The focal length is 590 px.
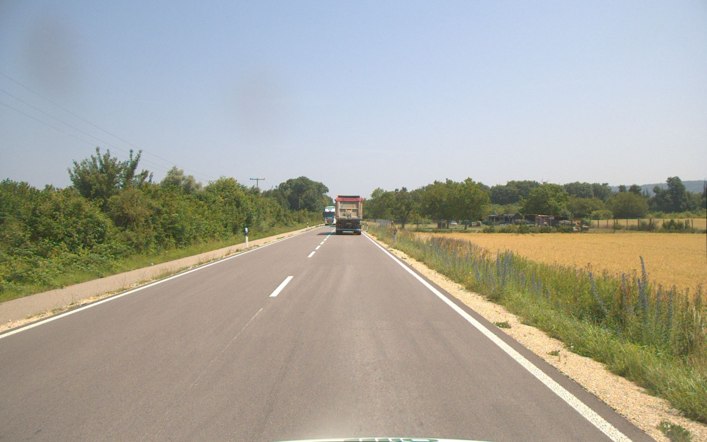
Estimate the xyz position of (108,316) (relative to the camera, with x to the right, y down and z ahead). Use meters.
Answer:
(-4.24, 1.60, 10.07)

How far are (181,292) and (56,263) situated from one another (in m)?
9.80

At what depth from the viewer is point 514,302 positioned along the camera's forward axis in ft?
35.8

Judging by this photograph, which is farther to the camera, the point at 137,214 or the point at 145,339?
the point at 137,214

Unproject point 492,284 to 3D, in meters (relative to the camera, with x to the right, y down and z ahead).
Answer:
(2.78, 1.33, 12.42)

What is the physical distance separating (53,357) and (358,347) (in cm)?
358

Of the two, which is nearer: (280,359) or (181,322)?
(280,359)

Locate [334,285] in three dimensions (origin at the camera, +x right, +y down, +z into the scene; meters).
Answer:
(-0.56, 1.50, 13.80)

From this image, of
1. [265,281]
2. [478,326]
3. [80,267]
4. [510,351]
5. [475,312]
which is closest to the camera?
[510,351]

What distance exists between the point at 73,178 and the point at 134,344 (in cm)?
3540

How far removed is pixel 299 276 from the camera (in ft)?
51.5

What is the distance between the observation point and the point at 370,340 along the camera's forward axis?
7.67 meters

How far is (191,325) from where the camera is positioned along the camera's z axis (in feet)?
28.9

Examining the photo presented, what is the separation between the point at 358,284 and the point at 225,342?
6.98 m

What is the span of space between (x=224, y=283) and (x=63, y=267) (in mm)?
7921

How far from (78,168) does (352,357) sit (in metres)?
37.3

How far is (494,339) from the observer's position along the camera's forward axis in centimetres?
767

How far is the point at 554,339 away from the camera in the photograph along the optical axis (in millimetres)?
8374

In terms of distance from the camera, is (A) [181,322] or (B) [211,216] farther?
(B) [211,216]

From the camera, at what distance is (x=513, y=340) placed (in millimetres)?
7618

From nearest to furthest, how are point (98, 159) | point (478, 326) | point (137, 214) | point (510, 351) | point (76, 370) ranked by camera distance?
1. point (76, 370)
2. point (510, 351)
3. point (478, 326)
4. point (137, 214)
5. point (98, 159)

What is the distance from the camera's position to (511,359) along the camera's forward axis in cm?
670

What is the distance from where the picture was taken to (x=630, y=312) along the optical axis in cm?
873
